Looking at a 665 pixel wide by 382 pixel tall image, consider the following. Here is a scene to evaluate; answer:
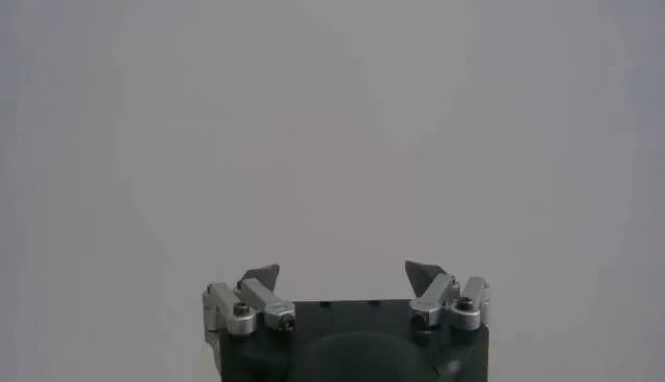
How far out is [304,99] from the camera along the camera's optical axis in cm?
47.4

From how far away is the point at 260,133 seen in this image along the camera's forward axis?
47.0cm

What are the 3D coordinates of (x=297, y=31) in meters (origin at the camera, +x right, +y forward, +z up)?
(-0.054, 0.476, 0.226)

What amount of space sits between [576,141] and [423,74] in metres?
0.220

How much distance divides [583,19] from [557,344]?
0.435 metres

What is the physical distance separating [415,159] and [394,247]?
11.8 cm

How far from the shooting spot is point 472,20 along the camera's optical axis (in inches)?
18.83

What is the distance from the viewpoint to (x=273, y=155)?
0.469m

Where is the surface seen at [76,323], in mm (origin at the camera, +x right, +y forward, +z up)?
(-348, 457, -172)

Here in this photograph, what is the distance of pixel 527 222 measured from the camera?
432 mm

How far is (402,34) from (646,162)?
14.25 inches

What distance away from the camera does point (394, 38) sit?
18.81 inches

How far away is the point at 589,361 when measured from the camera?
1.380 ft

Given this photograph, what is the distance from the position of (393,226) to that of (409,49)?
24.7 centimetres

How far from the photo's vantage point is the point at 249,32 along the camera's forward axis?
0.475 metres

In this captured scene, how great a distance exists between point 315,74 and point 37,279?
46.3cm

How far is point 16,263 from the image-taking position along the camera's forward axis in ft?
1.486

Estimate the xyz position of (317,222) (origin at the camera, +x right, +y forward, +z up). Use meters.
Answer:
(-0.025, 0.453, -0.036)
